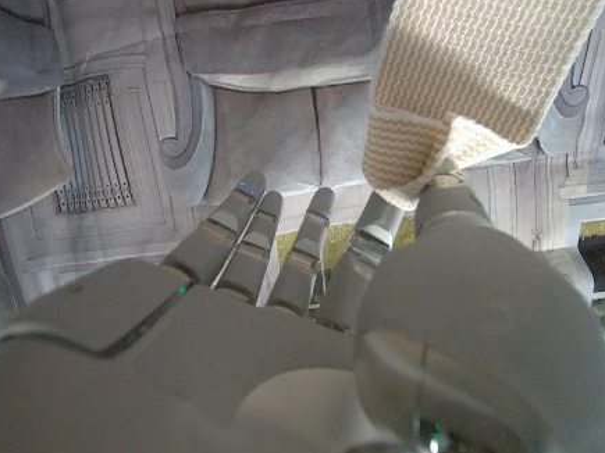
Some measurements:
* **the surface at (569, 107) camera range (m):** 0.513
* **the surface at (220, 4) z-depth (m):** 0.463
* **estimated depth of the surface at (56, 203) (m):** 0.521
